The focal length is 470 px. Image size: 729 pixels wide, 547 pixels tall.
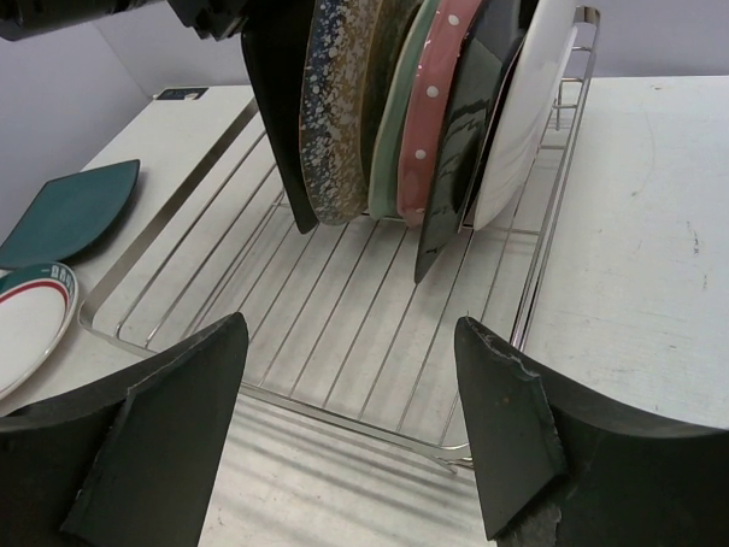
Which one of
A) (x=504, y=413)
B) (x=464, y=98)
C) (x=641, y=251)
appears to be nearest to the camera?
(x=504, y=413)

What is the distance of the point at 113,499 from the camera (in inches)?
2.86

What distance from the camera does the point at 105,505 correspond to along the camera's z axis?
7.1 centimetres

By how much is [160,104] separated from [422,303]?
0.662 m

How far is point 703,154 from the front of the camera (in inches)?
16.11

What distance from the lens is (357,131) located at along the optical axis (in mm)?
310

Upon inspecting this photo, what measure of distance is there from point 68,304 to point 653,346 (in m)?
0.566

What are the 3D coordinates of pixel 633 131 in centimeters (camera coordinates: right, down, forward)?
(26.1, -13.7, 45.2)

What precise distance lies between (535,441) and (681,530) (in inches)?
1.27

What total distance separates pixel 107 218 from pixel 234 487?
16.00 inches

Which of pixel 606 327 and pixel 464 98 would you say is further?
pixel 606 327

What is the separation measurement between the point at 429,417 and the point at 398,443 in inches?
1.21

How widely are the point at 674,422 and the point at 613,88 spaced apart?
1.723 ft

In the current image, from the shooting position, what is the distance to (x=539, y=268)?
15.14 inches

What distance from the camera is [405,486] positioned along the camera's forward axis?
1.017 feet

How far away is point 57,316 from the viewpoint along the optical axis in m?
0.523

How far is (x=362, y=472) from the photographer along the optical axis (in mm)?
324

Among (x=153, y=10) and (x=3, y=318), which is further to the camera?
(x=153, y=10)

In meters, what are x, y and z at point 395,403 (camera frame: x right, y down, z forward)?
(0.023, 0.096, 0.349)

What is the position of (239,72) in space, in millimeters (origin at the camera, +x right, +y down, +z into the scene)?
(-202, -324, 761)

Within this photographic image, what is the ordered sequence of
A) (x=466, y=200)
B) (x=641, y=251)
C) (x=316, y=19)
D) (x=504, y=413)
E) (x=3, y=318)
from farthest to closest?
(x=3, y=318) → (x=641, y=251) → (x=466, y=200) → (x=316, y=19) → (x=504, y=413)

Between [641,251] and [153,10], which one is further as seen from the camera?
[153,10]

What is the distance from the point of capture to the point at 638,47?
1.605 ft
